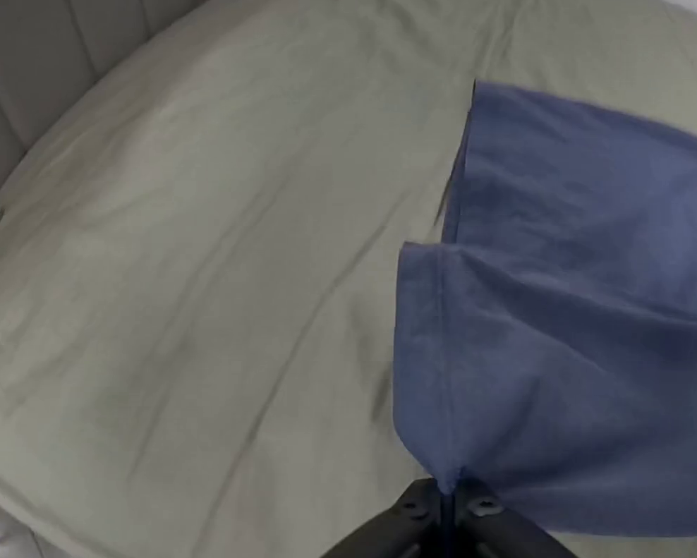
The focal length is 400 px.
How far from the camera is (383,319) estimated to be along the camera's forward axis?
7.89 inches

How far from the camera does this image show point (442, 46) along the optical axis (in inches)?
15.24

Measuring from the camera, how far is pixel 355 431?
6.65 inches

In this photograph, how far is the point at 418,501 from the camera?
0.086 m

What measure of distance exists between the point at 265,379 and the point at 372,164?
16.3 centimetres

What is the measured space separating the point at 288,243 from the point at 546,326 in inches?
6.02

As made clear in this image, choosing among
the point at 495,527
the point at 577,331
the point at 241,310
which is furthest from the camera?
the point at 241,310

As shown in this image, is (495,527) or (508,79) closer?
(495,527)

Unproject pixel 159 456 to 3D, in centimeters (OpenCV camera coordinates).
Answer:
(-9.7, 8.2, 17.5)

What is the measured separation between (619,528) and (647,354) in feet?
0.289

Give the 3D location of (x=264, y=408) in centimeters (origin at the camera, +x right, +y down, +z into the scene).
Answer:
(-4.1, 5.9, 18.2)

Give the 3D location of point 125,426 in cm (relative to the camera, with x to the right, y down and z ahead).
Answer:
(-12.1, 7.2, 18.6)

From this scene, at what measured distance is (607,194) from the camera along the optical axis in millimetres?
224

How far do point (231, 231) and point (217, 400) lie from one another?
4.40 inches

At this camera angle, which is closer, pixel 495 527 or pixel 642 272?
pixel 495 527

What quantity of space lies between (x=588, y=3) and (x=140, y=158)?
0.726 metres

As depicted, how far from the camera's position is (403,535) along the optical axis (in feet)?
0.236

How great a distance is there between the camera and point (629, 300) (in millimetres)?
177

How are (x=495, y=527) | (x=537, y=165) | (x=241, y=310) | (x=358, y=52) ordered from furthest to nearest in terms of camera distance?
(x=358, y=52) > (x=537, y=165) > (x=241, y=310) > (x=495, y=527)

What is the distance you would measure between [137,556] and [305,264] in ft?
0.582

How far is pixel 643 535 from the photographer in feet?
0.377

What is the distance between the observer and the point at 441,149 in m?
0.278

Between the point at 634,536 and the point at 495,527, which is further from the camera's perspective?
the point at 634,536
